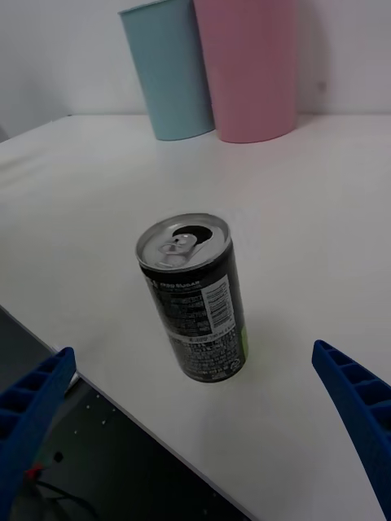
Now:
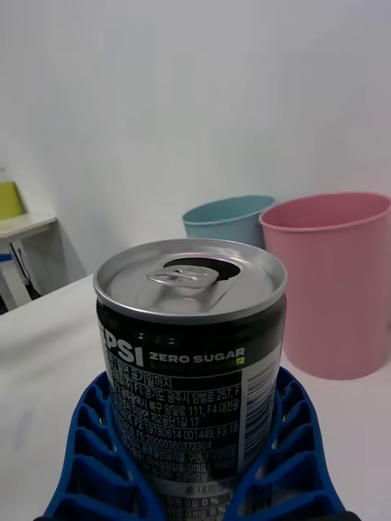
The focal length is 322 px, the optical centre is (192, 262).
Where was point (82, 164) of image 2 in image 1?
out of view
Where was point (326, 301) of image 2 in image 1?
[247, 61]
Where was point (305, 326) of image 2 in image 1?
[232, 92]
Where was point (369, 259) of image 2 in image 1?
[280, 13]
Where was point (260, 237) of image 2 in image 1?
[192, 22]
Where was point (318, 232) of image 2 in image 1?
out of view
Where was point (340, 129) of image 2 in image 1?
out of view
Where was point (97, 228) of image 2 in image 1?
[24, 90]
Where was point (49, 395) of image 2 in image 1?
[13, 193]
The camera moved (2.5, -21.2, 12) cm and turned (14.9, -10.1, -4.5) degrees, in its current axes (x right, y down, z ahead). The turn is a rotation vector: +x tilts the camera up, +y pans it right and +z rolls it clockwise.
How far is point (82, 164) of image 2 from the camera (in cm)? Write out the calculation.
In image 1: out of view, so can't triangulate
Depth by eye ~ 116.9 cm
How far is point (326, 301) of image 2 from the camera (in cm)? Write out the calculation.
In image 1: (247, 61)
Lens distortion: too large to triangulate
Depth by eye ~ 39.5 cm
